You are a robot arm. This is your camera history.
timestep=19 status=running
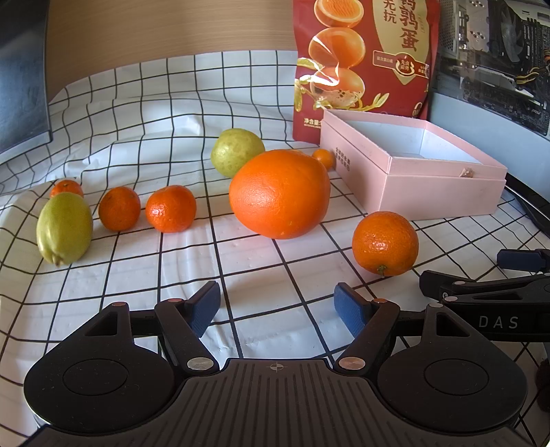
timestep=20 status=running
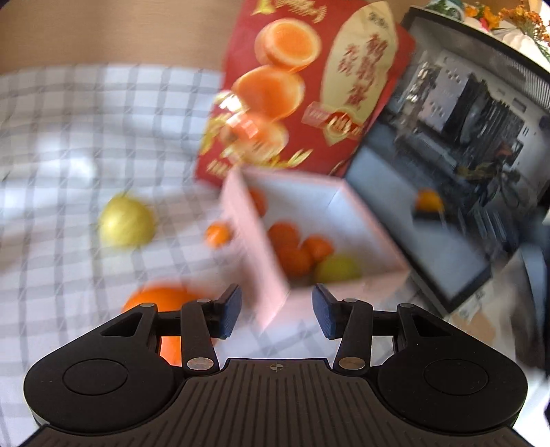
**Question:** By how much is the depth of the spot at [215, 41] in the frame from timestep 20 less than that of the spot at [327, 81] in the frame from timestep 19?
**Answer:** 0.060 meters

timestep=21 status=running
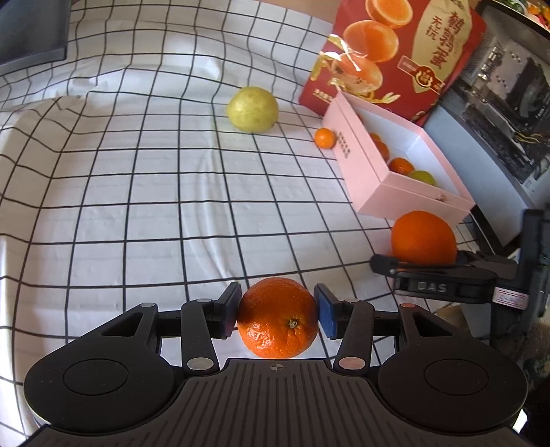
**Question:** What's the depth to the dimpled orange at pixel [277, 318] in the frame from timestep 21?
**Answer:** about 0.116 meters

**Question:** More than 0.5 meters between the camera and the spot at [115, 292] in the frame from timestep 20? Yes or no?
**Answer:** no

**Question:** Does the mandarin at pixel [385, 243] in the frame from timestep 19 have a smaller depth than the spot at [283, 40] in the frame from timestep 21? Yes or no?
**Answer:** yes

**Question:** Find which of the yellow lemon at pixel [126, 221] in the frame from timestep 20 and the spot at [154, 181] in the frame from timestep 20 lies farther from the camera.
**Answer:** the spot at [154, 181] in the frame from timestep 20

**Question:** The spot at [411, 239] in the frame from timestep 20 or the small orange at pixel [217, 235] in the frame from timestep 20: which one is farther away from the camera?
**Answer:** the spot at [411, 239] in the frame from timestep 20

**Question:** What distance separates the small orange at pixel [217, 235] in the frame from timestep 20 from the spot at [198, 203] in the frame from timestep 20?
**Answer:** about 0.084 meters

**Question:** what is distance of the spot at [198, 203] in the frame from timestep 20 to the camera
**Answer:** about 0.354 meters

